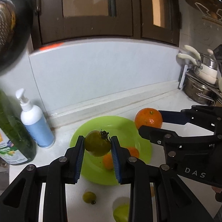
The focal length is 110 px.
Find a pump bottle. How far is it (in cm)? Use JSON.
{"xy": [36, 122], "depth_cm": 22.6}
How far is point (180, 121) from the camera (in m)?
0.124
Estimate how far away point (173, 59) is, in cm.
41.3
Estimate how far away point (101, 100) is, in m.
0.385
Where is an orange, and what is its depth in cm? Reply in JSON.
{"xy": [149, 118], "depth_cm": 13.4}
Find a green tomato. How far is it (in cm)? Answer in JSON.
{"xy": [97, 143], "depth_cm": 10.3}
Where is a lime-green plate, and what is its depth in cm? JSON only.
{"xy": [91, 175], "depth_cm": 21.7}
